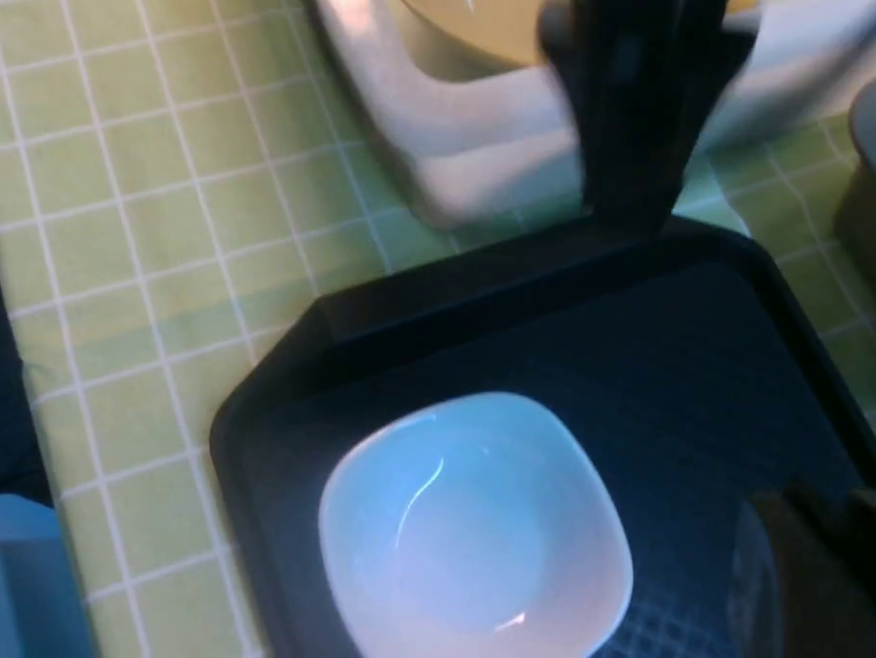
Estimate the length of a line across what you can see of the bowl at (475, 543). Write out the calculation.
Actual size: about 13.5 cm
Edges: (319, 525), (621, 525)
Size in the image = 621 - 319 = 302 px
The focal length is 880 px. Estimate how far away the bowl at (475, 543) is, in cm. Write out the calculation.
Distance from the camera = focal length * actual size / size in the image = 880 * 13.5 / 302 = 39.3 cm
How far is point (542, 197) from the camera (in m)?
0.47
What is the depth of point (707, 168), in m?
0.51
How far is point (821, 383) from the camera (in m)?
0.45
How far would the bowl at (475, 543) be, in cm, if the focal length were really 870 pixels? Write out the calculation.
Distance from the camera = focal length * actual size / size in the image = 870 * 13.5 / 302 = 38.9 cm
